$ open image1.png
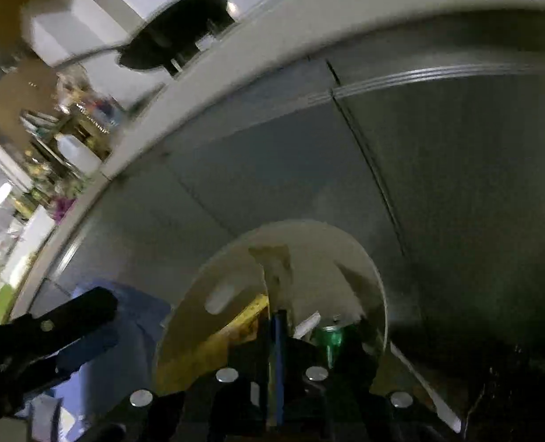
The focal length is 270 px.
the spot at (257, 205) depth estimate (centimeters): 41.4
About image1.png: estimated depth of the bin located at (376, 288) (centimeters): 15.0
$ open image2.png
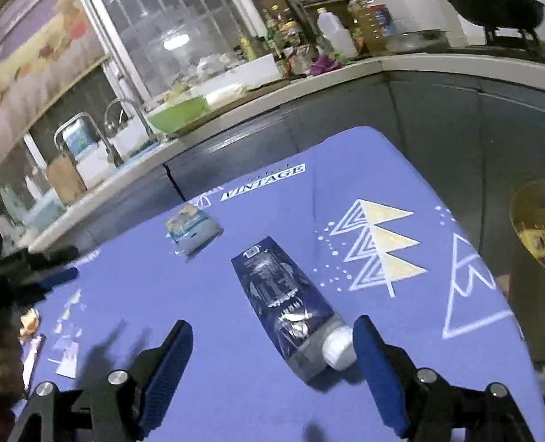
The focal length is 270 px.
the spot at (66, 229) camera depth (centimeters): 77.3
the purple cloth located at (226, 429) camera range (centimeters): 16.0
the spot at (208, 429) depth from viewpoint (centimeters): 16.5
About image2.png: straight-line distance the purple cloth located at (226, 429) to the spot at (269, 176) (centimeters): 42.6
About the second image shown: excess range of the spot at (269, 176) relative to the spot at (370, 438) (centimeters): 39.0
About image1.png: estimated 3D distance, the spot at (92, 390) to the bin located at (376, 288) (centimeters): 30.5
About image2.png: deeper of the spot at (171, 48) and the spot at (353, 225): spot at (171, 48)
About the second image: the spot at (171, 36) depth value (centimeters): 114.6
